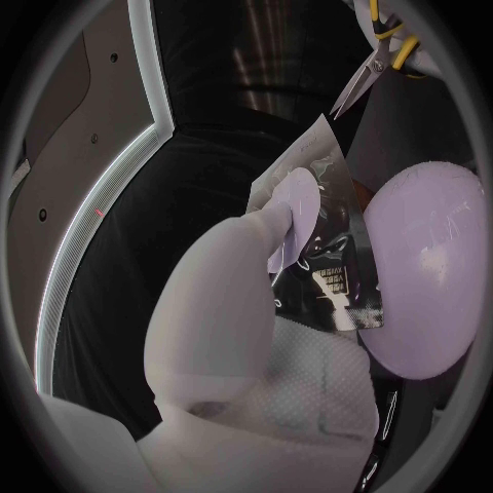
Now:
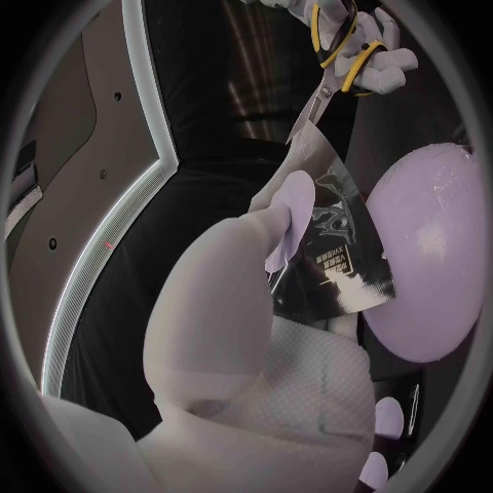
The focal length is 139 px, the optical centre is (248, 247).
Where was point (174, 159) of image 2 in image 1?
[169, 124]
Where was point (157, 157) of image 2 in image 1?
[152, 121]
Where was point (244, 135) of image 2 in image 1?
[246, 104]
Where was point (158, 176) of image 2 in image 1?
[152, 140]
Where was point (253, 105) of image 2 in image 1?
[258, 75]
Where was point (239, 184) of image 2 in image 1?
[237, 155]
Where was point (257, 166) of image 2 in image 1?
[257, 139]
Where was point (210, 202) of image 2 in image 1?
[205, 172]
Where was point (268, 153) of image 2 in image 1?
[270, 127]
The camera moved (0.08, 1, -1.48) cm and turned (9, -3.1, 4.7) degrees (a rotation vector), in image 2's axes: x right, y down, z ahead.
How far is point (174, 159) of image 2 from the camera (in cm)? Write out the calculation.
Same point in image 1: (169, 124)
Lens distortion: too large to triangulate
Estimated depth ≈ 138.1 cm
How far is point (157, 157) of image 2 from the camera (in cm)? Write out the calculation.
Same point in image 1: (152, 121)
Lens distortion: too large to triangulate
Estimated depth ≈ 119.2 cm
